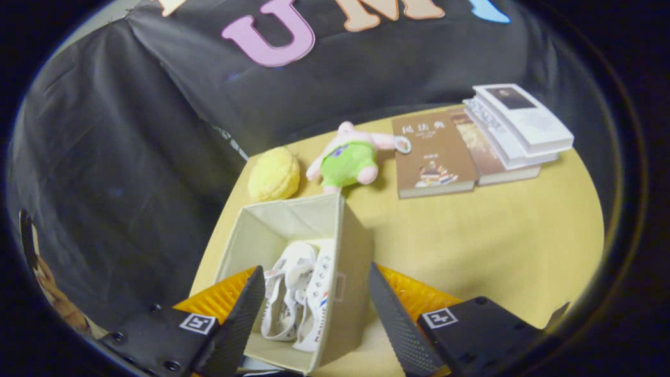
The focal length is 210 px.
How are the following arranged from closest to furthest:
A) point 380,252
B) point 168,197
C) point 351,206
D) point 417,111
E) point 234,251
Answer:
1. point 234,251
2. point 380,252
3. point 351,206
4. point 168,197
5. point 417,111

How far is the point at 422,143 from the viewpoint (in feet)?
1.523

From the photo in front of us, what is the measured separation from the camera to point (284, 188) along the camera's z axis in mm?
523

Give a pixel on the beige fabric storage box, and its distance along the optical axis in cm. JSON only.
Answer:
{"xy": [351, 253], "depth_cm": 26.8}

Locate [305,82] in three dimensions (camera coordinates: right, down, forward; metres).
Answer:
(-0.100, -0.447, 0.670)

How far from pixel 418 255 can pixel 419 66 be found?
0.658 m

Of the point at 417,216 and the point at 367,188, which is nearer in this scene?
the point at 417,216

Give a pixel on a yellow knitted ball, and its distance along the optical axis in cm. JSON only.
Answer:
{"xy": [273, 174], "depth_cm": 52.5}

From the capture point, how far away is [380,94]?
684 mm

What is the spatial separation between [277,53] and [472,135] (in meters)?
0.686

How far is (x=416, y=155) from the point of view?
445mm

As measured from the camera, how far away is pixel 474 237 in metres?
0.312

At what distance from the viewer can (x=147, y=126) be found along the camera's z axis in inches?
20.03

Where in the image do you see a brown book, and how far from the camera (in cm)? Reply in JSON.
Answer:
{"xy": [433, 155], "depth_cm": 42.7}

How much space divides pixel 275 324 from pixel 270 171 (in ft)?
1.374

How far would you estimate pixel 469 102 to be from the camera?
0.449m

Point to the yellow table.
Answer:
(511, 241)

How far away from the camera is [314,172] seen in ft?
1.704

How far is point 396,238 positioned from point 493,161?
0.280 metres

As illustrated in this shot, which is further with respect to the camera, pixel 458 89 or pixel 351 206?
pixel 458 89

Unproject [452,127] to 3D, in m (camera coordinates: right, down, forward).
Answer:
(0.305, -0.179, 0.459)
